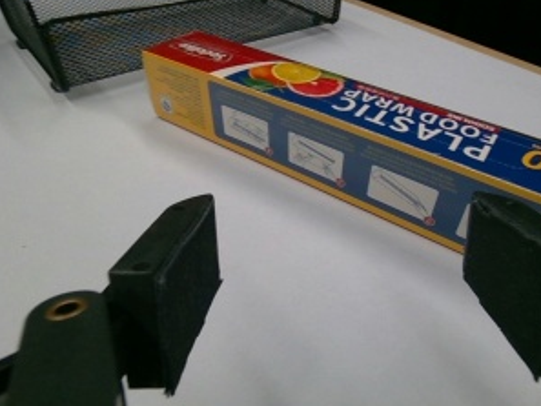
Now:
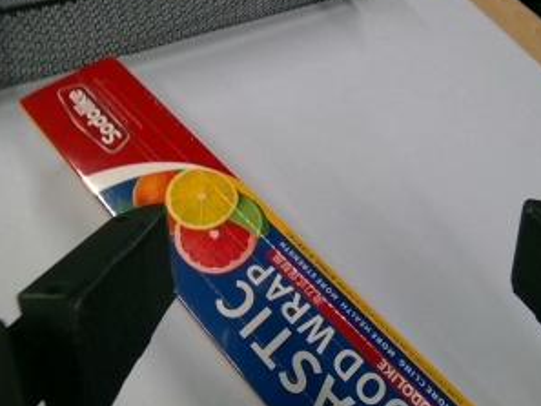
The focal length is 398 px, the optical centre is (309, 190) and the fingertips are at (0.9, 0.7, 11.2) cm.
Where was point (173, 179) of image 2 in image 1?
[273, 67]
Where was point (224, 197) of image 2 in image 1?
[311, 70]
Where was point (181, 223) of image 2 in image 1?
[289, 81]
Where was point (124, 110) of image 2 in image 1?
[221, 47]
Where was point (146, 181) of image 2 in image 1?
[255, 69]
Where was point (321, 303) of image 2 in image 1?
[398, 98]
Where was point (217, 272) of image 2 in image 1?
[325, 95]
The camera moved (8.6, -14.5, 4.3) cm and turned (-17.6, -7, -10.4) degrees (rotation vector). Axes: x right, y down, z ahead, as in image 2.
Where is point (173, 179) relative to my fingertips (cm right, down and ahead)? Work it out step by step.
Match in image 1: (273, 67)
Lens distortion: small
Without the rotation = (273, 67) rotated by (17.6, 7, 10.4) degrees = (359, -87)
Parallax in y = -87 - 179 = -266 px
Pixels from centre = -87 - 190 = -277 px
Depth = (focal length * move down - pixels from centre * move ahead) / parallax = (398 * (-14.5) - (-277) * 4.3) / (-266) = (-5771 - (-1191.1)) / (-266) = -4579.9 / (-266) = 17.2 cm
Right of the camera = (x - centre x) * depth / focal length = (173 - 309) * 17.2 / 398 = -5.9 cm
Down from the camera = (y - centre y) * depth / focal length = (179 - 190) * 17.2 / 398 = -0.5 cm
From the fingertips = (right, down, depth) - fingertips = (-5.9, -0.5, 17.2) - (0.9, 0.7, 11.2) = (-6.8, -1.2, 6.0) cm
Between the fingers? no
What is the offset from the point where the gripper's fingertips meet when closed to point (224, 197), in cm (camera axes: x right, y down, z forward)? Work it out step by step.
Match in image 1: (311, 70)
Lens distortion: small
Without the rotation = (311, 70) rotated by (17.6, 7, 10.4) degrees = (402, -77)
Parallax in y = -77 - 197 = -274 px
Pixels from centre = -77 - 190 = -267 px
Depth = (focal length * move down - pixels from centre * move ahead) / parallax = (398 * (-14.5) - (-267) * 4.3) / (-274) = (-5771 - (-1148.1)) / (-274) = -4622.9 / (-274) = 16.9 cm
Right of the camera = (x - centre x) * depth / focal length = (224 - 309) * 16.9 / 398 = -3.6 cm
Down from the camera = (y - centre y) * depth / focal length = (197 - 190) * 16.9 / 398 = 0.3 cm
From the fingertips = (right, down, depth) - fingertips = (-3.6, 0.3, 16.9) - (0.9, 0.7, 11.2) = (-4.5, -0.4, 5.7) cm
Between the fingers? no
